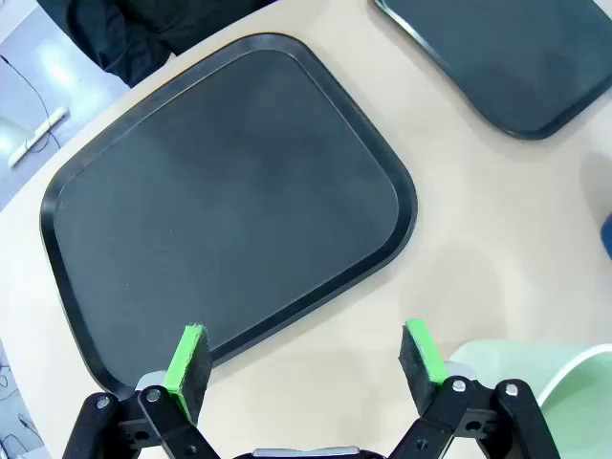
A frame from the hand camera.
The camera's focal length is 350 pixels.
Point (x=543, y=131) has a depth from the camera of 0.275 metres.
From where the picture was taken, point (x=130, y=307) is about 0.291 metres away.
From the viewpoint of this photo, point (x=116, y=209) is 0.310 metres away.
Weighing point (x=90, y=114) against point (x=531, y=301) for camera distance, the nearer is point (x=531, y=301).
